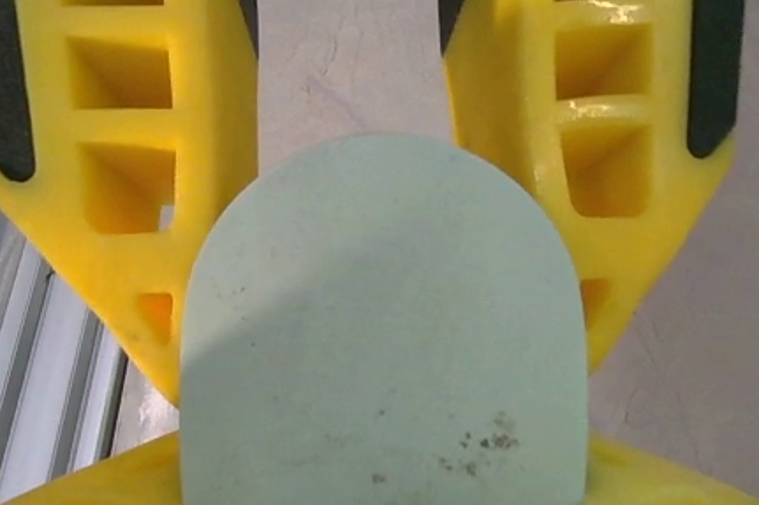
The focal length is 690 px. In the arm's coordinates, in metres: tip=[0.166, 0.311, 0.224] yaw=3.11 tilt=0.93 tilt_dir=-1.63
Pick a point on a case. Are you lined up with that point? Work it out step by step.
Case: pixel (386, 384)
Going straight down, the gripper lands at: (379, 469)
Gap right in the image ≈ 0.000 m
Gap up in the image ≈ 0.004 m
Image right, in the arm's axes = (cos(yaw), sin(yaw)) = (cos(3.11), sin(3.11)) = (-1.000, 0.032)
Image up, in the arm's axes = (-sin(yaw), cos(yaw)) = (-0.032, -1.000)
Move = gap right × image right + gap up × image up = 0.000 × (-1.000, 0.032) + 0.004 × (-0.032, -1.000) = (0.000, -0.004) m
Target = tip + move = (0.166, 0.311) + (0.000, -0.004) = (0.166, 0.307) m
Length of the move = √(0.000² + (-0.004)²) = 0.004 m
Lined up (within 0.02 m)? 0.004 < 0.02, so yes
